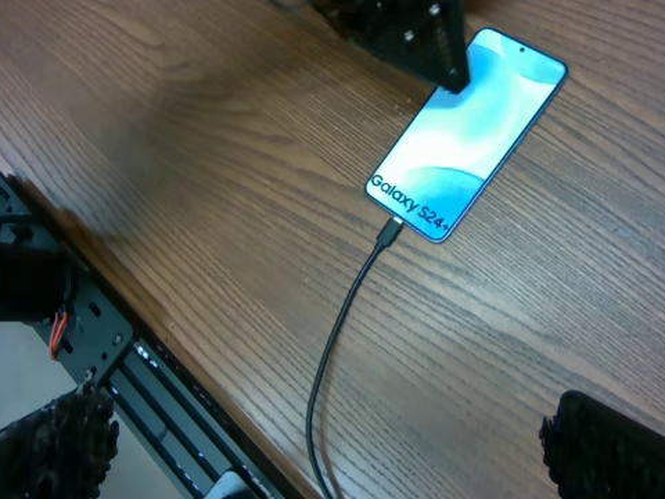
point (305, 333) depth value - 35.1cm
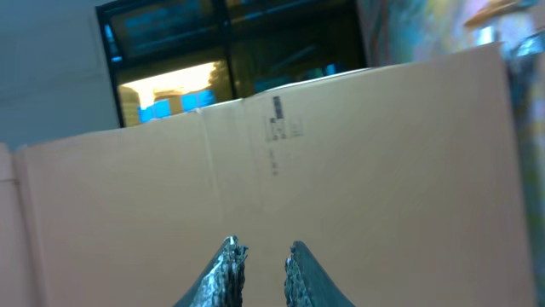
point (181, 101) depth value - 303.2cm
